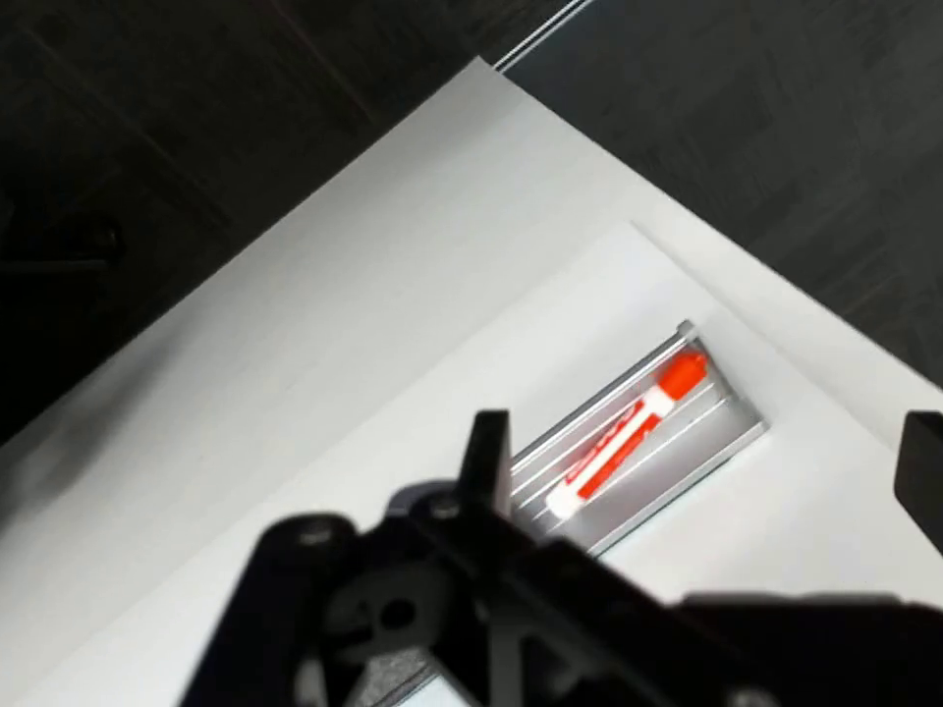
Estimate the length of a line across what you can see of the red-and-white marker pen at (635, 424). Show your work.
True size ≈ 12.5 cm
Opposite edges: (552, 513), (702, 354)
Size in the image = √((702 - 552)² + (513 - 354)²) = 219 px
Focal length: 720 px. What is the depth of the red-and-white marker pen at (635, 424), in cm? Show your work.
Depth = focal length × true size / size in the image = 720 × 12.5 / 219 = 41.1 cm
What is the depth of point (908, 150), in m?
1.842
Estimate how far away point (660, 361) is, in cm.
40.3
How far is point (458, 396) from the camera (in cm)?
56.8
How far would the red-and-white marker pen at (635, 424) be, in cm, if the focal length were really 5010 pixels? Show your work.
Depth = focal length × true size / size in the image = 5010 × 12.5 / 219 = 286.0 cm
